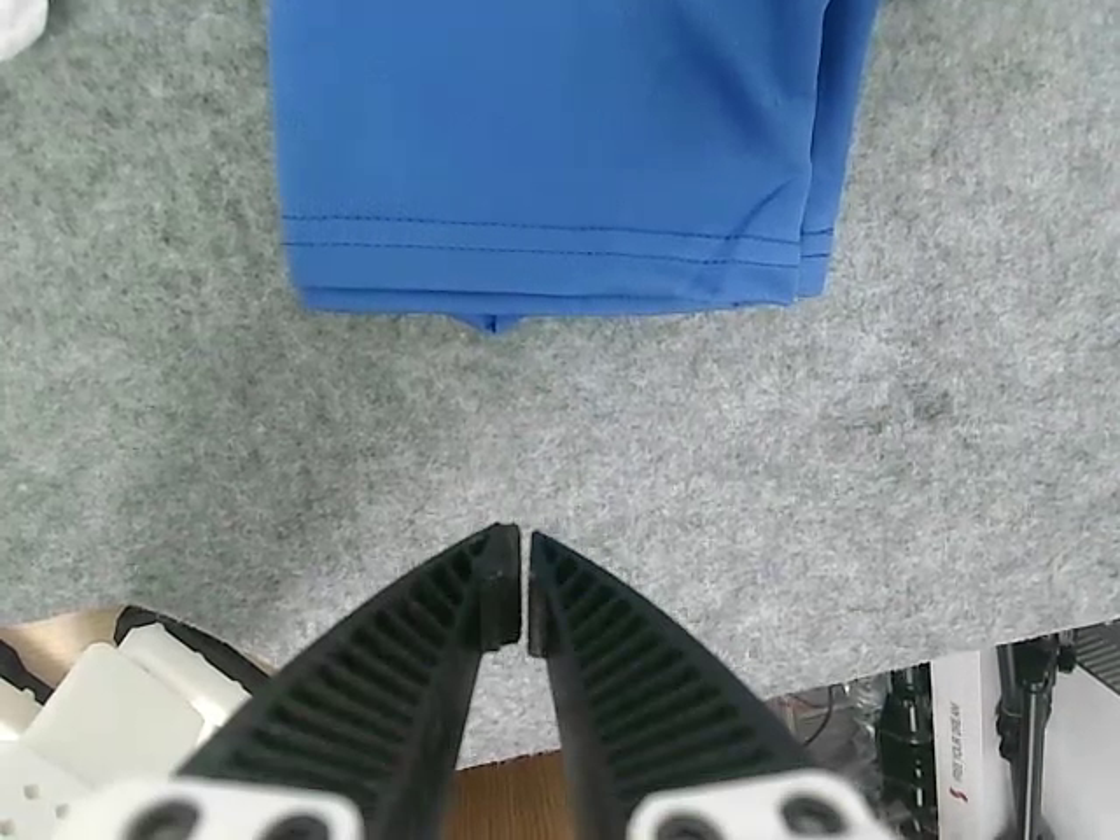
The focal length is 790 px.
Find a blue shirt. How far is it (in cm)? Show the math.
Pixel: (560, 142)
Edge pixels: (275, 166), (846, 166)
Span in pixels = 846 - 275 = 571 px
Physical span ~ 15.1 cm
Depth = focal length * physical span / span in pixels = 790 * 15.1 / 571 = 20.9 cm
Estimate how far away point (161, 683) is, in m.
0.249
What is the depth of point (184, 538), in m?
0.245
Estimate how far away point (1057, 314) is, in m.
0.261
